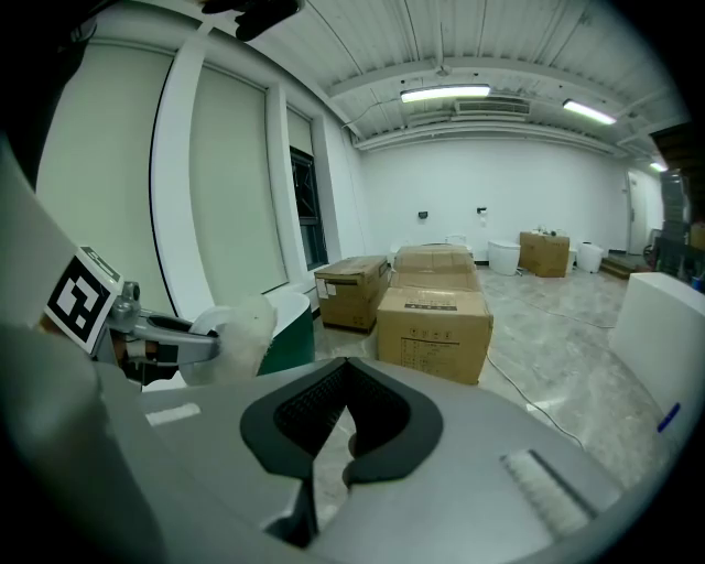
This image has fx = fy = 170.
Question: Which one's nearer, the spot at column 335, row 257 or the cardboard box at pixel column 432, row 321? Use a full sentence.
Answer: Of the spot at column 335, row 257 and the cardboard box at pixel column 432, row 321, nearest the camera position is the cardboard box at pixel column 432, row 321.

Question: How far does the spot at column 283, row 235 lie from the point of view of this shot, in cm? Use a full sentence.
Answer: Looking through the camera, the spot at column 283, row 235 is about 144.5 centimeters away.

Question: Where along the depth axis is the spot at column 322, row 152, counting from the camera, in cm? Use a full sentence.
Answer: The spot at column 322, row 152 is at a depth of 186.8 centimeters.

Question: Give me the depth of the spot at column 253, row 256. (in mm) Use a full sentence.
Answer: The camera is separated from the spot at column 253, row 256 by 1238 millimeters.

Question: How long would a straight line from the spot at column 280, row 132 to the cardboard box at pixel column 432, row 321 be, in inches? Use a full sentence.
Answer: The real-world distance between the spot at column 280, row 132 and the cardboard box at pixel column 432, row 321 is approximately 73.7 inches.

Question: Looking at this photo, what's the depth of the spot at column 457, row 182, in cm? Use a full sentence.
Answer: Measured from the camera, the spot at column 457, row 182 is 240.6 centimeters away.

